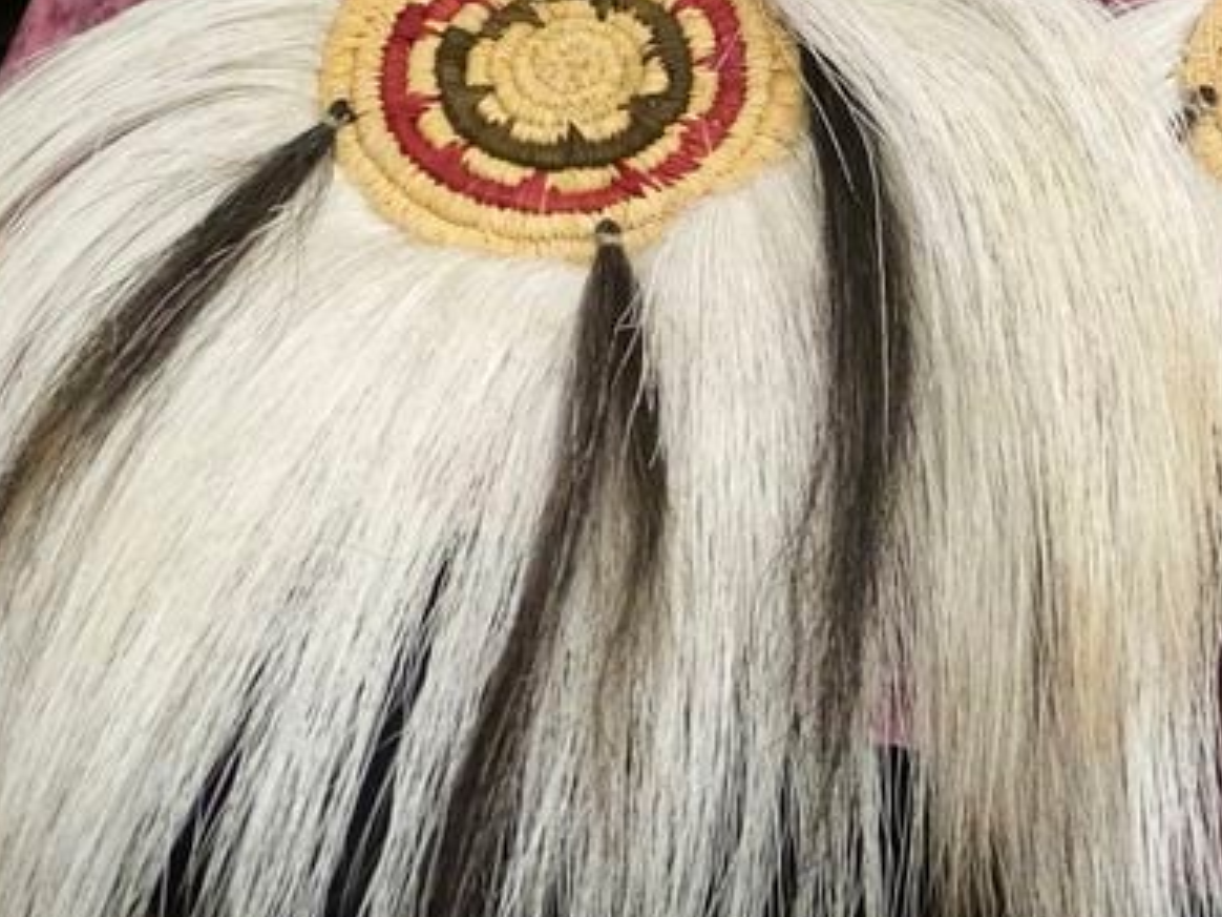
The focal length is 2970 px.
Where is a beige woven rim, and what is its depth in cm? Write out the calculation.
Position in the image: (502, 222)
Opposite edges: (325, 64), (798, 127)
Span in pixels = √((798 - 325)² + (127 - 64)²) = 477 px
Actual span ≈ 9.7 cm
Depth = focal length · actual span / span in pixels = 2970 · 9.7 / 477 = 60.4 cm
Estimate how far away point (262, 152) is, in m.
0.607
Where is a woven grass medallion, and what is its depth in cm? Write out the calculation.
Position in the image: (555, 89)
Opposite edges: (329, 102), (795, 70)
Span in pixels = √((795 - 329)² + (102 - 70)²) = 467 px
Actual span ≈ 9.5 cm
Depth = focal length · actual span / span in pixels = 2970 · 9.5 / 467 = 60.4 cm
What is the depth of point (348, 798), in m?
0.542
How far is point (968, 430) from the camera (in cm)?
55.8
